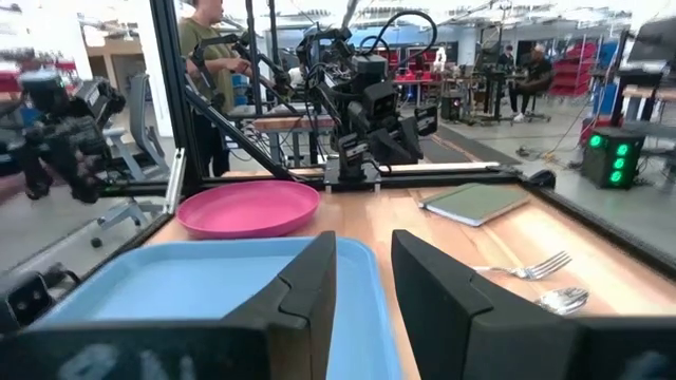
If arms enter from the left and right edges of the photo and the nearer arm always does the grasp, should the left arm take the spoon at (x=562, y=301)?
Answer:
No
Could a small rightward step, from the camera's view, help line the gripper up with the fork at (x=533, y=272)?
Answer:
Yes
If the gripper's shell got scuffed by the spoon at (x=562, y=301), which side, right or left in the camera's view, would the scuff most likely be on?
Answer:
Right
